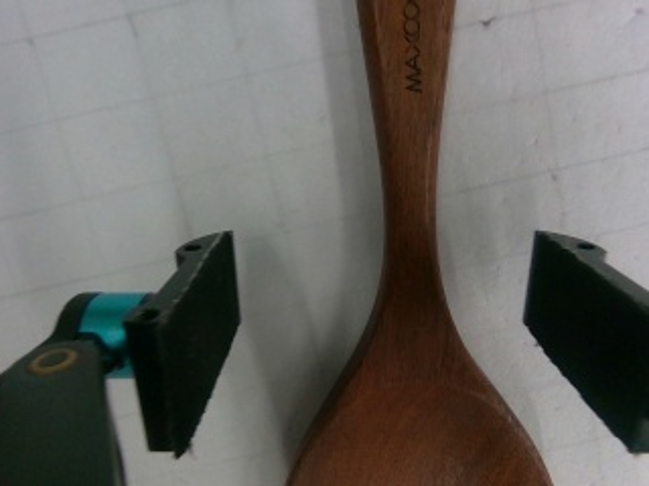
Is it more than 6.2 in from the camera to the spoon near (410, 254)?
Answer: no
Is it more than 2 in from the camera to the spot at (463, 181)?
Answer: yes
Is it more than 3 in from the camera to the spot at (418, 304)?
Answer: yes
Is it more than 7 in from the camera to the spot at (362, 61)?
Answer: no
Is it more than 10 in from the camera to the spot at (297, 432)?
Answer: no
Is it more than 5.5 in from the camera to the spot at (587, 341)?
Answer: no
